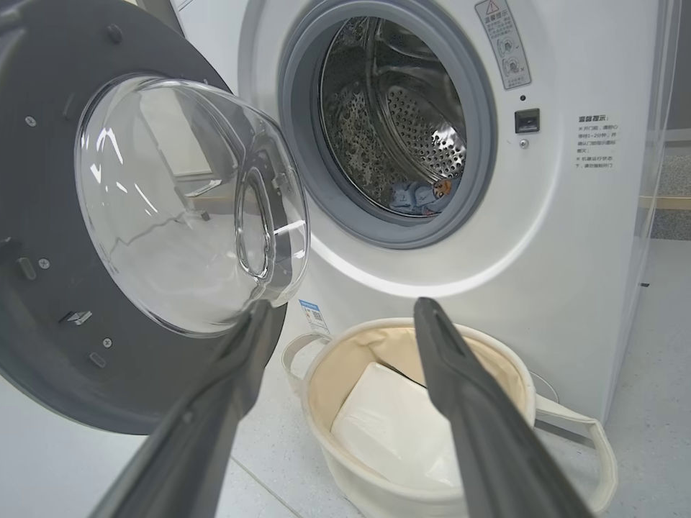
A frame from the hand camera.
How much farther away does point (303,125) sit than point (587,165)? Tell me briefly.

Measured from the camera, point (303,125) sits behind point (587,165) by 25.3 centimeters.

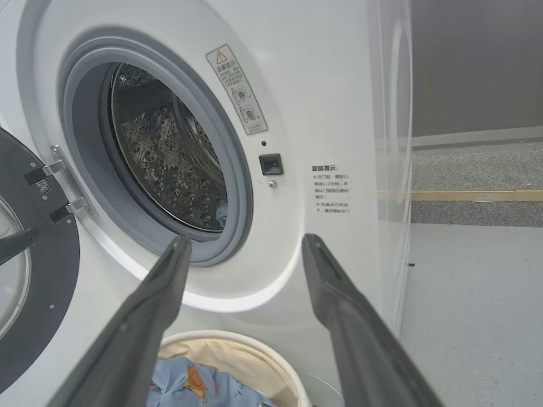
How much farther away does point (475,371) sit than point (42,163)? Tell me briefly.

Measured from the camera, point (475,371) sits behind point (42,163) by 8.9 centimeters.

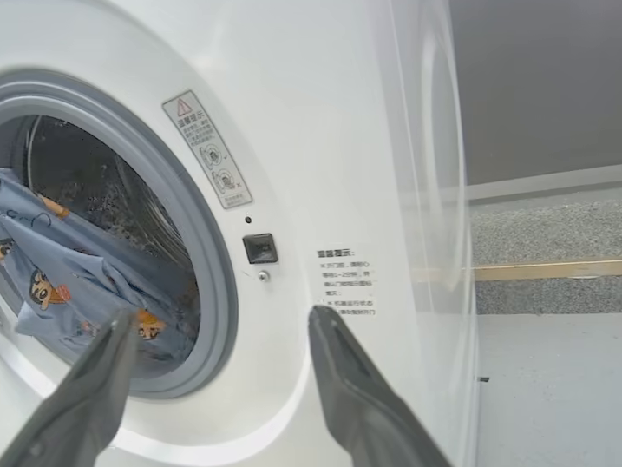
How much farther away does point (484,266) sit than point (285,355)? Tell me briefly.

Measured from the camera, point (484,266) sits behind point (285,355) by 58.7 centimeters.

